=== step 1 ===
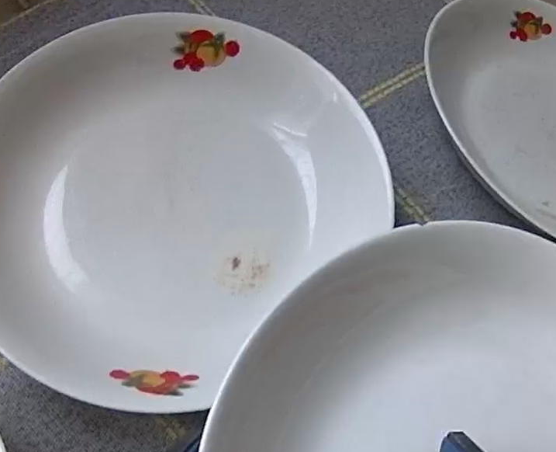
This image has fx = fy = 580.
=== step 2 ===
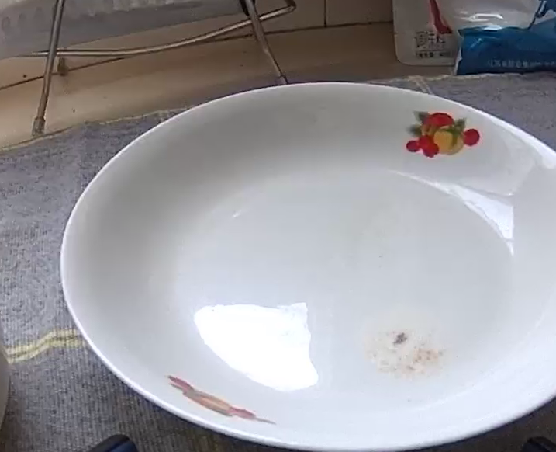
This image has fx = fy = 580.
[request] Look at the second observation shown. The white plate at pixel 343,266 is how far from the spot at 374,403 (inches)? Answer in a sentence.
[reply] The distance separating the spot at 374,403 and the white plate at pixel 343,266 is roughly 2.3 inches.
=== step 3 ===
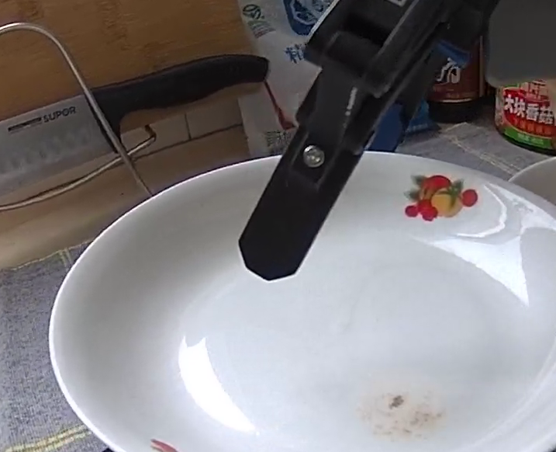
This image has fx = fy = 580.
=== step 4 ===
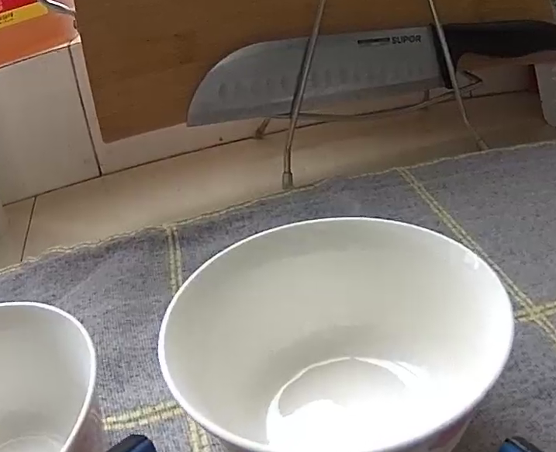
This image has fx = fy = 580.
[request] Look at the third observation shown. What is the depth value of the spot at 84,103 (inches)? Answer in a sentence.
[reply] From where the picture was taken, the spot at 84,103 is about 14.4 inches away.
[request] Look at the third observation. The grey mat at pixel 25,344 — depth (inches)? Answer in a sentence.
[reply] The camera depth at the grey mat at pixel 25,344 is 11.4 inches.
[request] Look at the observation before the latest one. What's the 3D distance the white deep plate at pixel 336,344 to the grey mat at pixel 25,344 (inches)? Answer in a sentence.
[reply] Between the white deep plate at pixel 336,344 and the grey mat at pixel 25,344, the distance is 7.7 inches.
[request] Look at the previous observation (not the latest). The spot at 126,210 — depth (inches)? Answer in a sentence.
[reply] Judging by eye, the spot at 126,210 is 15.9 inches from the camera.
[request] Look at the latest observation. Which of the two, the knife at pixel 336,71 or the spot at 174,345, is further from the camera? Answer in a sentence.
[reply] Measured from the camera, the farther of the knife at pixel 336,71 and the spot at 174,345 is the knife at pixel 336,71.
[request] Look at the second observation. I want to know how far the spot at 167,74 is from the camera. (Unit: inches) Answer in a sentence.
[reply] The picture puts the spot at 167,74 at a depth of 14.5 inches.
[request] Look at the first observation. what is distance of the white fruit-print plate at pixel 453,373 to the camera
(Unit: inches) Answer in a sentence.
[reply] The camera depth at the white fruit-print plate at pixel 453,373 is 6.4 inches.
